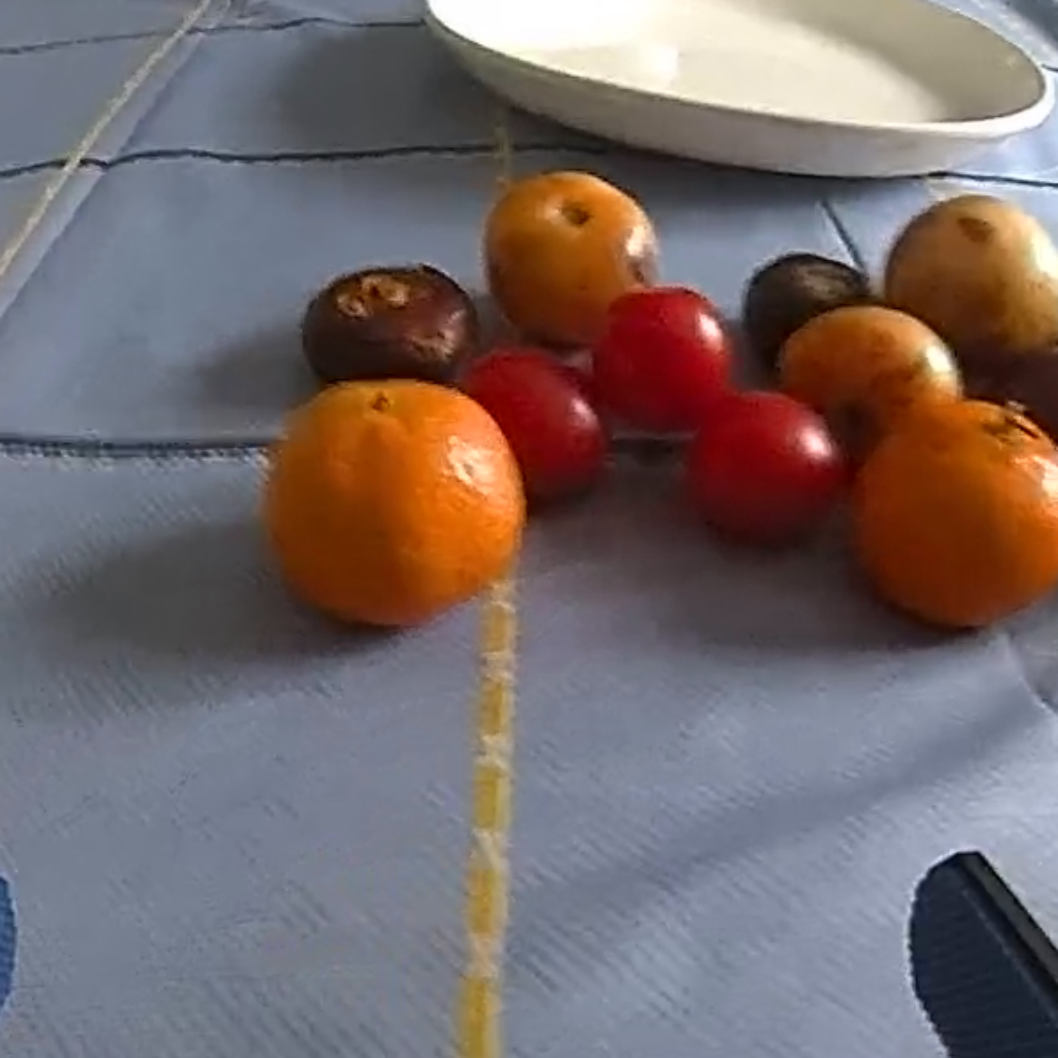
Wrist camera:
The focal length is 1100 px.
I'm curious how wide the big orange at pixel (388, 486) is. 4.6 cm
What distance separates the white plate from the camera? 43.9 cm
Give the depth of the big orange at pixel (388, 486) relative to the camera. 18.3 cm
